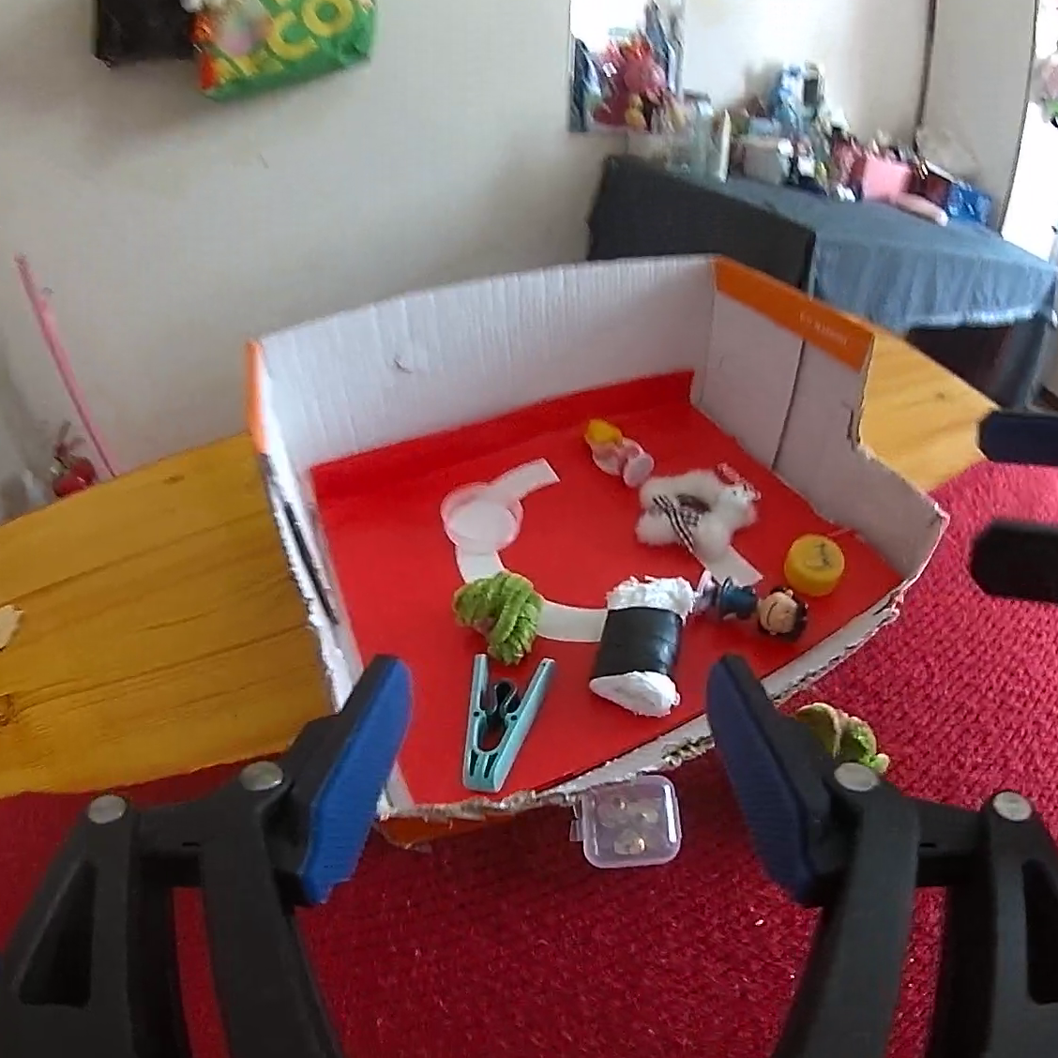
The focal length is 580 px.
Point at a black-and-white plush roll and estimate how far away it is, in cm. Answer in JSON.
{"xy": [642, 641], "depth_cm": 22.1}
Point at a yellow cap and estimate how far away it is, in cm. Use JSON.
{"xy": [815, 566], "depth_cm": 25.8}
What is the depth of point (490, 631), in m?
0.235
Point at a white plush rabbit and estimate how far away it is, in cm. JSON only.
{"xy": [698, 514], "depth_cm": 28.7}
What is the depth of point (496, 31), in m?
0.872
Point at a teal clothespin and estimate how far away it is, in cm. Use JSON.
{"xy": [506, 730], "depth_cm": 20.1}
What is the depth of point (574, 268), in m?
0.301
